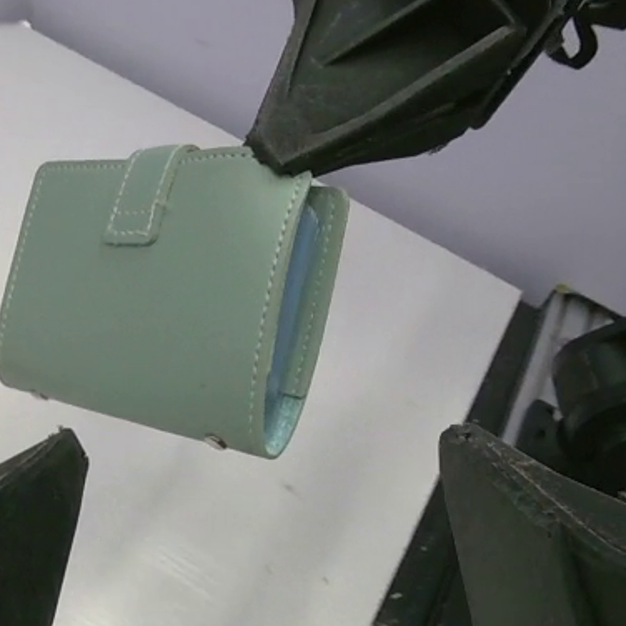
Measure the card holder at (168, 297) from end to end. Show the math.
Real size ≈ 7.5 cm
Endpoints: (135, 419), (207, 151)
Size in the image = √((207 - 135)² + (419 - 151)²) = 278 px
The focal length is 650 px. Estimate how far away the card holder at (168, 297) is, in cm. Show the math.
Depth = focal length × real size / size in the image = 650 × 7.5 / 278 = 17.5 cm
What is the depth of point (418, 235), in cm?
73.6
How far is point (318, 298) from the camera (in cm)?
16.9
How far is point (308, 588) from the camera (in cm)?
39.3
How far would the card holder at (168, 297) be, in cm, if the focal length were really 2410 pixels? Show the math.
Depth = focal length × real size / size in the image = 2410 × 7.5 / 278 = 65.0 cm
